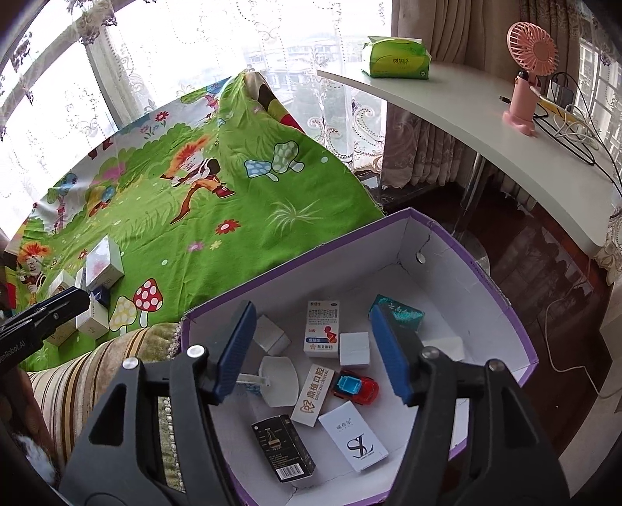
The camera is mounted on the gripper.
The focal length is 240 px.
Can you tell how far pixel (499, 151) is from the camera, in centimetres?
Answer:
Roughly 19.8 cm.
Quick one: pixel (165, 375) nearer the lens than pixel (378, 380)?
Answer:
Yes.
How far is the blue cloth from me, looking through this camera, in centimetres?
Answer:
Blue cloth not visible.
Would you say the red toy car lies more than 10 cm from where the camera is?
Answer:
Yes.
